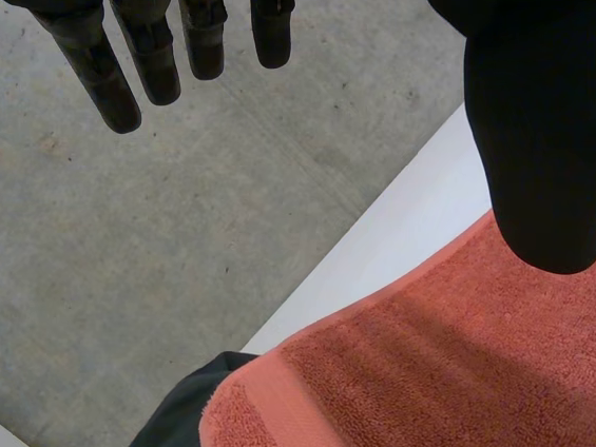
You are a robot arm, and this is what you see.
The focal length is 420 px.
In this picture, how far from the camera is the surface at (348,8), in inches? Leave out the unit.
26.6
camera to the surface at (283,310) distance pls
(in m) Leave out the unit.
0.619
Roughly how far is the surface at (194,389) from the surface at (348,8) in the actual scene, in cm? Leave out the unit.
62.1
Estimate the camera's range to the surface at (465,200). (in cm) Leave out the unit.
41.4
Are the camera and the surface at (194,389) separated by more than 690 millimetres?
no
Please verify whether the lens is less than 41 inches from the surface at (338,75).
yes
